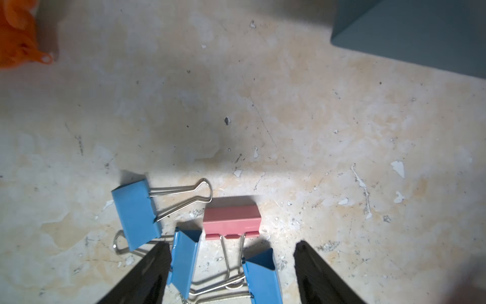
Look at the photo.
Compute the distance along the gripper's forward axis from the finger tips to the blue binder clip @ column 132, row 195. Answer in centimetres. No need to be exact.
5
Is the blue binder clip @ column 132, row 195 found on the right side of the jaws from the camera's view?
no
